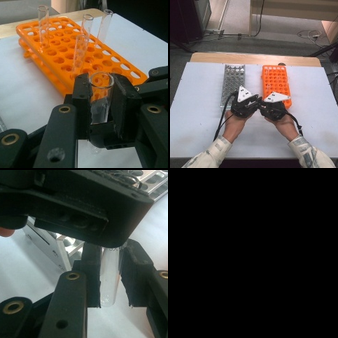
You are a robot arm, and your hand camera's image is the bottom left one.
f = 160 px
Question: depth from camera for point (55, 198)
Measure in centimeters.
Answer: It's roughly 4.9 cm from the lens.

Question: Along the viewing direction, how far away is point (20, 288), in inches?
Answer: Close to 7.6 in.

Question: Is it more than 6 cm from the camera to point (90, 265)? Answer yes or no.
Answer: yes

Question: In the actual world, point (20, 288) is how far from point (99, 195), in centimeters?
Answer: Somewhere around 17.5 cm.

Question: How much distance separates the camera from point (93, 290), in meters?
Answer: 0.080 m from the camera.

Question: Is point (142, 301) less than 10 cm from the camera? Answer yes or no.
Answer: yes

